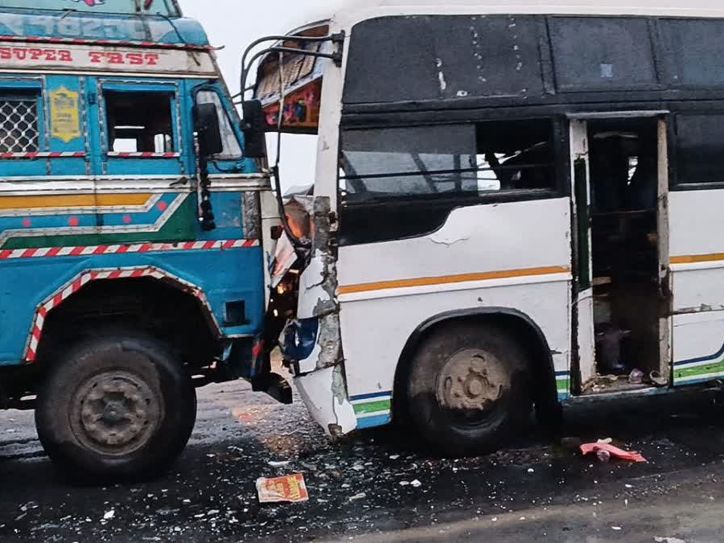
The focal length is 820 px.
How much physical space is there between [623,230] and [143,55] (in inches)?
144

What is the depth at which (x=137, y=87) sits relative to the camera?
529 centimetres

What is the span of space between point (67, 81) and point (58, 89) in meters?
0.08

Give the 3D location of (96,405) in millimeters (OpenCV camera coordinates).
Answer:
(-1701, 857, 5221)

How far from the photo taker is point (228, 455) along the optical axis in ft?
20.0

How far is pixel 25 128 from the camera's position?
5094 millimetres

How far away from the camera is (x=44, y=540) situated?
4493 mm

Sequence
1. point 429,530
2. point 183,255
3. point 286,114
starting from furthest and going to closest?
1. point 286,114
2. point 183,255
3. point 429,530

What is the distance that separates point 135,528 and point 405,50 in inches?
133

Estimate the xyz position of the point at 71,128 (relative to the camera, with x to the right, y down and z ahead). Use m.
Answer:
(-1.83, -0.90, 5.13)

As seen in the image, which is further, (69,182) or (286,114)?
(286,114)

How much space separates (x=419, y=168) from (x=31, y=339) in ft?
8.80

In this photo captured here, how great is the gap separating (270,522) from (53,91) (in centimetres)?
296

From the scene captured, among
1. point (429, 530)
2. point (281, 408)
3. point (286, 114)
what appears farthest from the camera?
point (281, 408)

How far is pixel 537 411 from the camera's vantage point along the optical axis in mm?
6187

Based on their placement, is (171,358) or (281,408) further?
(281,408)

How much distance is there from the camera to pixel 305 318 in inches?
213

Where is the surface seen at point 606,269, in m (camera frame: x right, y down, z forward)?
(1.87, -0.01, 6.33)

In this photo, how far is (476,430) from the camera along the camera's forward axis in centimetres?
572

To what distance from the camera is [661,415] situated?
694 centimetres

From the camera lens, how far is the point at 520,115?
5.58 m

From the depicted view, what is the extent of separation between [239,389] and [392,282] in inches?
159
